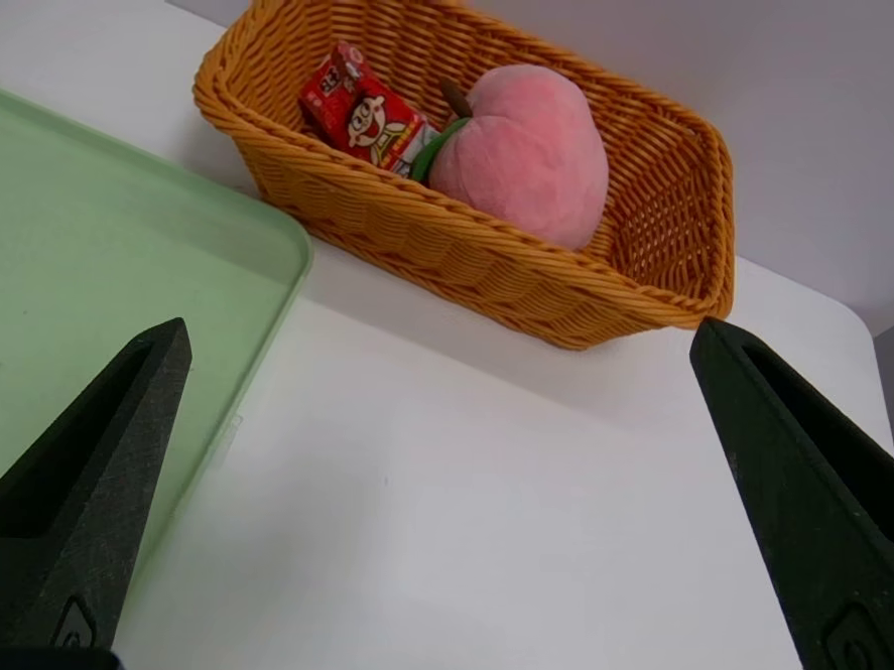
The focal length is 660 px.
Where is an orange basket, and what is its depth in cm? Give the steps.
Position in the image: (495, 265)
Endpoints: (218, 42), (733, 279)
Apparent span = √((733 - 218)² + (279 - 42)²) = 567 px
Real span ≈ 29.0 cm
Distance from the camera = focal length · real span / apparent span = 660 · 29.0 / 567 = 33.8 cm
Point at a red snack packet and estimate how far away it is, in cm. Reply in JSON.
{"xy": [374, 127], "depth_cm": 38.0}
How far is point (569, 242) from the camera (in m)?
0.376
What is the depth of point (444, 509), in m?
0.322
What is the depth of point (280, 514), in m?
0.299
